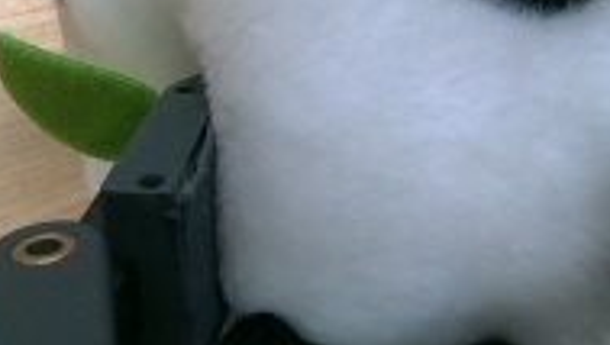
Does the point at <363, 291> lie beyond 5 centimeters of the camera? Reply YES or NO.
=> YES
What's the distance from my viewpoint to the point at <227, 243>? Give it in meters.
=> 0.085 meters
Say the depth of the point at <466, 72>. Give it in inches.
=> 3.2 inches
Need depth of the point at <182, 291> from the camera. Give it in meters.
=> 0.074 meters
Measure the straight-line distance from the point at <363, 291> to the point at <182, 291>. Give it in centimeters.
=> 2.0 centimeters
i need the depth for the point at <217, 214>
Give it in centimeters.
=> 8.4 centimeters
